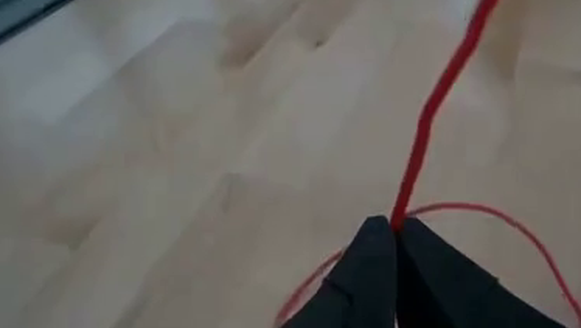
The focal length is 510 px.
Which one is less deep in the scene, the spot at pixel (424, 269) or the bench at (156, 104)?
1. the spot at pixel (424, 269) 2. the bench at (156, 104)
1.
